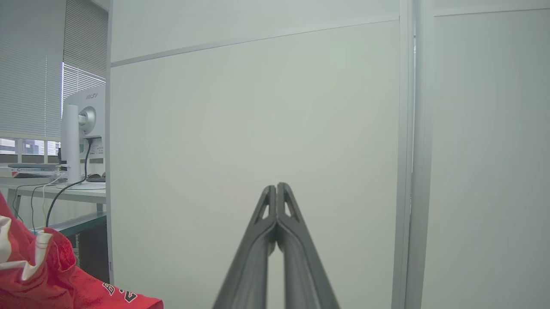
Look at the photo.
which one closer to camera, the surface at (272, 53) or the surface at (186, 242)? The surface at (272, 53).
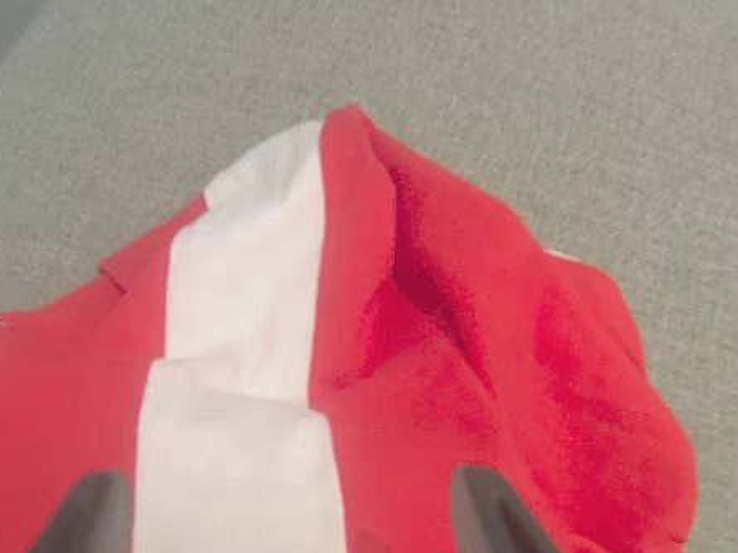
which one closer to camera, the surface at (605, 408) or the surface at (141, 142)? The surface at (605, 408).
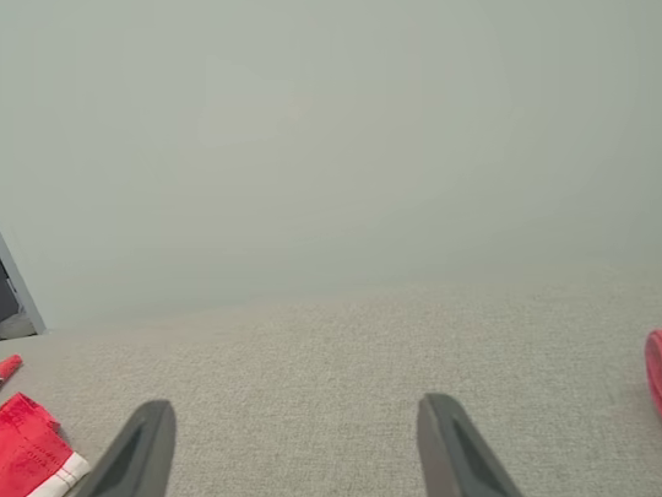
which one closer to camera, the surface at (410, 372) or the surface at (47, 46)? The surface at (410, 372).
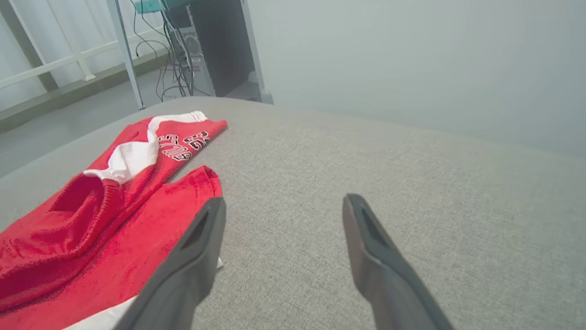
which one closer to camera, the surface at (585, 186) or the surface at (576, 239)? The surface at (576, 239).
